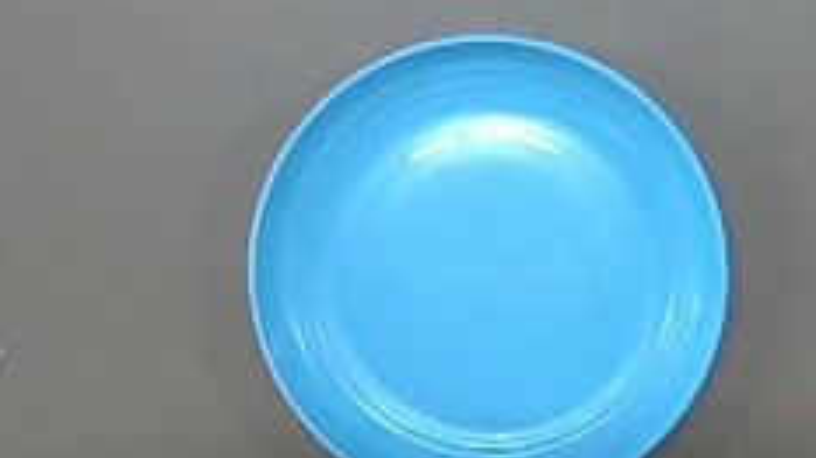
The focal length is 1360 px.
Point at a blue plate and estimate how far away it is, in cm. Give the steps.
Location: (485, 246)
Opposite edges: (250, 272), (726, 272)
Size in the image = 726 − 250 = 476 px
Actual size ≈ 19.6 cm
Depth = focal length × actual size ÷ size in the image = 1360 × 19.6 ÷ 476 = 56.0 cm
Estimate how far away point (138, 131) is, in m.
0.585
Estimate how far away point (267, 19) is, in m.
0.580
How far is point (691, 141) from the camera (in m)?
0.577
